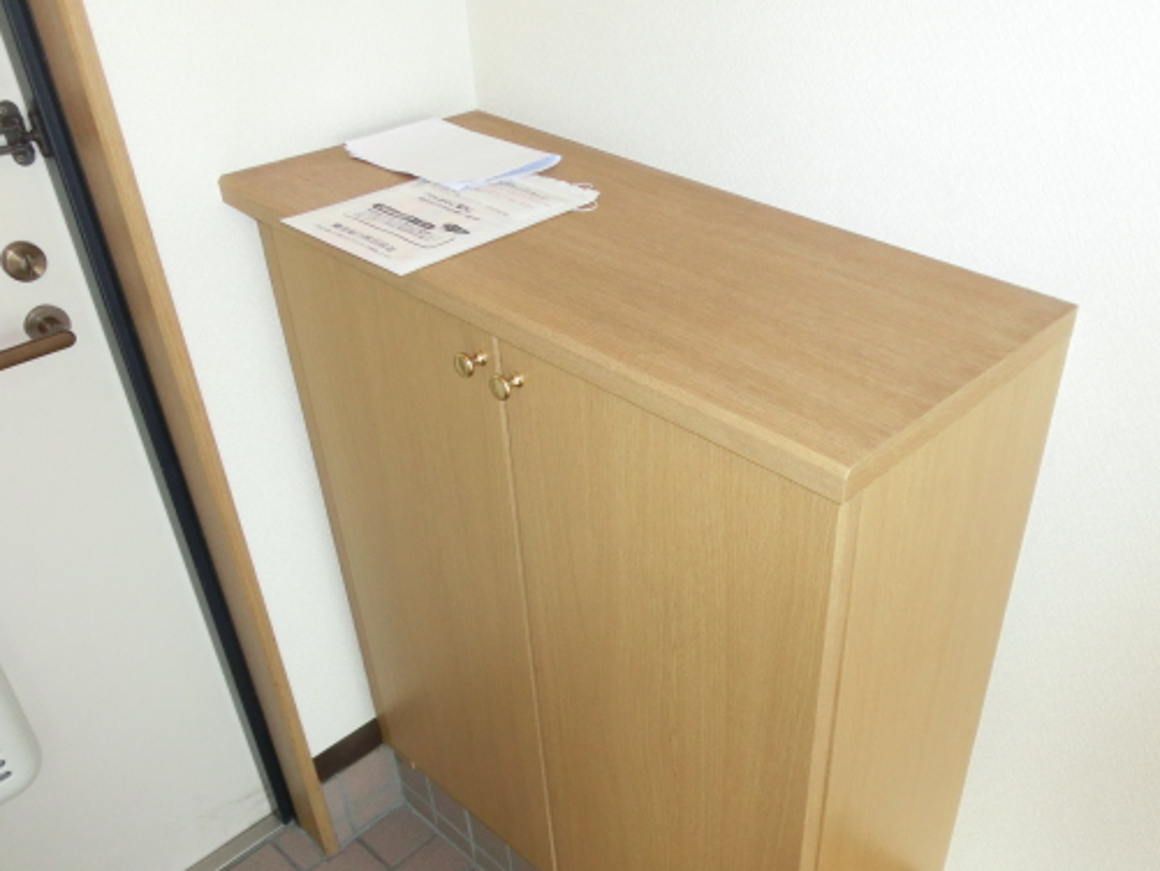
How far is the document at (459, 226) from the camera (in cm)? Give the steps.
Endpoints: (283, 222), (598, 192)
Actual size ≈ 34.2 cm
Apparent size = √((598 - 283)² + (222 - 192)²) = 316 px
Focal length ≈ 1070 px
Depth = focal length · actual size / apparent size = 1070 · 34.2 / 316 = 115.8 cm
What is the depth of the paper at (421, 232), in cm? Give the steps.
Endpoints: (282, 222), (598, 193)
Actual size ≈ 34.3 cm
Apparent size = √((598 - 282)² + (222 - 193)²) = 317 px
Depth = focal length · actual size / apparent size = 1070 · 34.3 / 317 = 115.8 cm
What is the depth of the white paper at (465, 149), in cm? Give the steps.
Endpoints: (344, 145), (560, 159)
Actual size ≈ 26.0 cm
Apparent size = √((560 - 344)² + (159 - 145)²) = 216 px
Depth = focal length · actual size / apparent size = 1070 · 26.0 / 216 = 128.8 cm
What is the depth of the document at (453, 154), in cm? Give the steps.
Endpoints: (345, 144), (559, 160)
Actual size ≈ 25.9 cm
Apparent size = √((559 - 345)² + (160 - 144)²) = 215 px
Depth = focal length · actual size / apparent size = 1070 · 25.9 / 215 = 128.9 cm
